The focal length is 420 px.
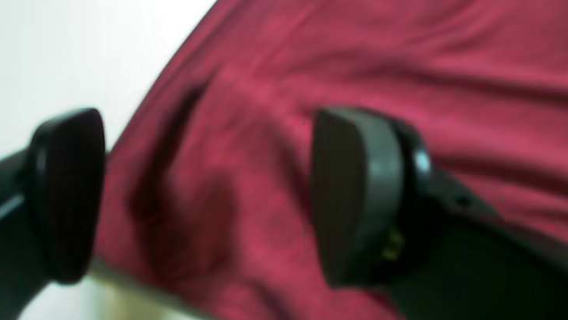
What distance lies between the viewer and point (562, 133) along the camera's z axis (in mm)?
226

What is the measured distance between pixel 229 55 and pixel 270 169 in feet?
0.146

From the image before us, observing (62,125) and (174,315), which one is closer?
(62,125)

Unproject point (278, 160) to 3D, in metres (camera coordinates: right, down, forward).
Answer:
(-0.003, 0.000, 0.162)

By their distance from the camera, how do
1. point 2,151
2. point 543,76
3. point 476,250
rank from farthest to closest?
1. point 543,76
2. point 2,151
3. point 476,250

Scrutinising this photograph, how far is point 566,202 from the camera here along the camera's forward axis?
23.1cm

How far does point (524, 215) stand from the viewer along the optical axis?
22.3 cm

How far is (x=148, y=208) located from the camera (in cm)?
14.2

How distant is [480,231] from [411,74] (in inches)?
4.84

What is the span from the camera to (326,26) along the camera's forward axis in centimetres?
16.6

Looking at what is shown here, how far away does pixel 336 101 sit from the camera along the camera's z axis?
0.559ft

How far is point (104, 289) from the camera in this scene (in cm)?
14.2

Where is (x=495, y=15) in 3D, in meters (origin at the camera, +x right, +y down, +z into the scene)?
(0.091, -0.063, 0.203)

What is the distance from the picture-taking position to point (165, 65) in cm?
14.4

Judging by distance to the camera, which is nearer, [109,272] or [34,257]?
[34,257]

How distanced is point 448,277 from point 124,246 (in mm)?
105

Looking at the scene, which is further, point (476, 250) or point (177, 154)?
point (177, 154)

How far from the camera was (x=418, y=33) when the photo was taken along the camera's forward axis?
184mm

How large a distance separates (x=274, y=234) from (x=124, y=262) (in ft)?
0.186

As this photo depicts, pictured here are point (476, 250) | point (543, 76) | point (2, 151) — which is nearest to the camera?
point (476, 250)

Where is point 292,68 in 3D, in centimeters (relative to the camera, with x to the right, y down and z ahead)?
(0.3, -3.4, 16.1)

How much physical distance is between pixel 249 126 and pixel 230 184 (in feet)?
0.074

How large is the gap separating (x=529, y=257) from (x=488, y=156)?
0.151 m
